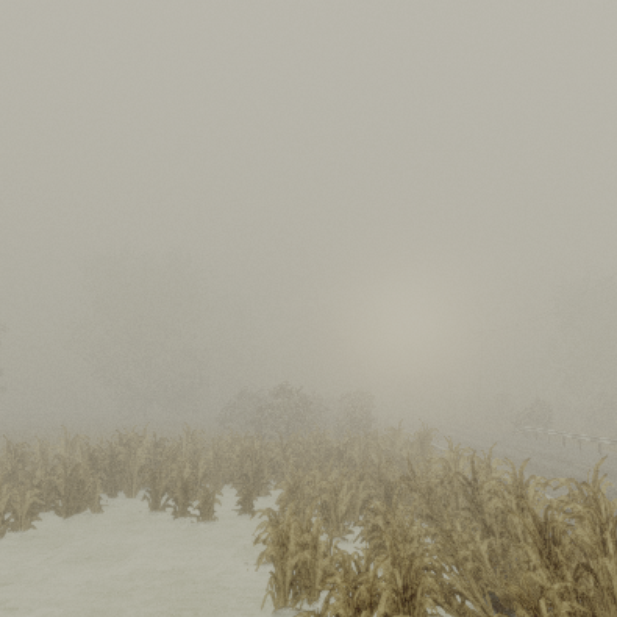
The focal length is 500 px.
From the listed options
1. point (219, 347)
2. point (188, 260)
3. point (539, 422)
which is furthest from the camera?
point (219, 347)

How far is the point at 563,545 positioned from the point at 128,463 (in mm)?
13214

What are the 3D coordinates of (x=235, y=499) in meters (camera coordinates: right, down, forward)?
(-2.34, 6.27, 15.65)

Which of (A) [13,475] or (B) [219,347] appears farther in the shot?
(B) [219,347]

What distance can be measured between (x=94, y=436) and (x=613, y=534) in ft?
108

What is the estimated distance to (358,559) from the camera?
6739mm

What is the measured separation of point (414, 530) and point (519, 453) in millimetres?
17401

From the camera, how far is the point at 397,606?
5225 millimetres

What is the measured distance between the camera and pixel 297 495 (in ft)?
38.0

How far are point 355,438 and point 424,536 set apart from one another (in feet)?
41.0

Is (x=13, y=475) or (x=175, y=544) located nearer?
(x=175, y=544)

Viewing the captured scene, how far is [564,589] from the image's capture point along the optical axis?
460cm

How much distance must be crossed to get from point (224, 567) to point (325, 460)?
7.48 meters

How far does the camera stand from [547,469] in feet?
55.9

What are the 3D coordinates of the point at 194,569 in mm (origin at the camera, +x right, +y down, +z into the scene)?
(-2399, 5576, 10075)

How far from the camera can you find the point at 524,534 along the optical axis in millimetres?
6525

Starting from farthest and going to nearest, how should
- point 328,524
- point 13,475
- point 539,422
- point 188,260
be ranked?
point 188,260 > point 539,422 > point 13,475 > point 328,524

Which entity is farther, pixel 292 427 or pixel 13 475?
pixel 292 427

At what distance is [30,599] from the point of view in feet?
28.5

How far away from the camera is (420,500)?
29.8 feet
